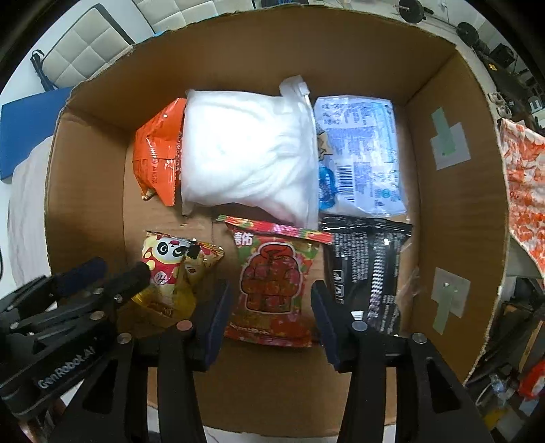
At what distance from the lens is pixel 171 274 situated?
0.516 ft

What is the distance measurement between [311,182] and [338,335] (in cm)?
11.1

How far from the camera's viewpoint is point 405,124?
0.535 ft

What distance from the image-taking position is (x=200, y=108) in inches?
5.13

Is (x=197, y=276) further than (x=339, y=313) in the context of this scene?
Yes

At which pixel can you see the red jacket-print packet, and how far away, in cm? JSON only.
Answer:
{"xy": [273, 283], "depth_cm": 16.2}

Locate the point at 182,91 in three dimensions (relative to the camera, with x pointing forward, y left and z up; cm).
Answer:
(14.5, 8.0, 12.4)

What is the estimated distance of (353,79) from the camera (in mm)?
136

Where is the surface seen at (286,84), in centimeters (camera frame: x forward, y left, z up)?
(13.9, -1.2, 11.6)

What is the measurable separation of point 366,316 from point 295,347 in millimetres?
75

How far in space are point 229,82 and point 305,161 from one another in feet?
0.32

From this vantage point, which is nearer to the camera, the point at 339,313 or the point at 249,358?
the point at 339,313

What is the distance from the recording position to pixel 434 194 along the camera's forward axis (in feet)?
0.47

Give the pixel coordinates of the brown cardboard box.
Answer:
[458,216]

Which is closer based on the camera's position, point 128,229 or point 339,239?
point 339,239

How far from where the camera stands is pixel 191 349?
0.219ft

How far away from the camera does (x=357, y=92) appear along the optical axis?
15.4cm

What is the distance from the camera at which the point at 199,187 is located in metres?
0.14

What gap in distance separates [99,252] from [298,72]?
0.26 metres
